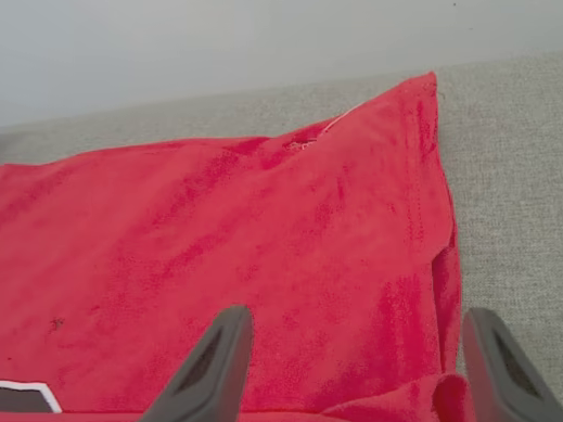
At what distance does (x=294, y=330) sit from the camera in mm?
204

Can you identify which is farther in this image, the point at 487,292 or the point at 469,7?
the point at 469,7

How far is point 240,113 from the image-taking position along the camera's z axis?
0.339 meters

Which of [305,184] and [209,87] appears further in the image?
[209,87]

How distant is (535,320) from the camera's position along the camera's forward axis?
0.185m

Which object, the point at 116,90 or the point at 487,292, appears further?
the point at 116,90

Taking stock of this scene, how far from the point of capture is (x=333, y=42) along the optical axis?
1.607 ft

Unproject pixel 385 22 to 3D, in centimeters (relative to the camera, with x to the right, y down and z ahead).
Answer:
(9.1, -16.5, 46.6)

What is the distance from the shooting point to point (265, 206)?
9.87 inches

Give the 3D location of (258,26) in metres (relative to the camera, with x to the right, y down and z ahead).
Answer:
(-0.020, -0.166, 0.493)

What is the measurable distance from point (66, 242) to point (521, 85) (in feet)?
0.837

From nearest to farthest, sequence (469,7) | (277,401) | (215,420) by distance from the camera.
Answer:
(215,420)
(277,401)
(469,7)

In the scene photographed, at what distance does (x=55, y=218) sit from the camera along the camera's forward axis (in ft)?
0.959

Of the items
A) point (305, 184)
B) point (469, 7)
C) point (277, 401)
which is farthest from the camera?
point (469, 7)

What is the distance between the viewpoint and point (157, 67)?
1.790ft

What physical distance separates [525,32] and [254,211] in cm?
33.6

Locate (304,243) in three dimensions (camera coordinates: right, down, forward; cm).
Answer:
(1.0, 1.4, 23.2)

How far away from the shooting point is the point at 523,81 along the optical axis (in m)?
0.291

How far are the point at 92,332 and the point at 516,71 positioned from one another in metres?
0.262

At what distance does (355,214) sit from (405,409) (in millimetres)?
95

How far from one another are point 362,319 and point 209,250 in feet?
0.269

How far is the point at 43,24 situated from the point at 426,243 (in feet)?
1.525

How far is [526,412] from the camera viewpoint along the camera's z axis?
0.072 meters
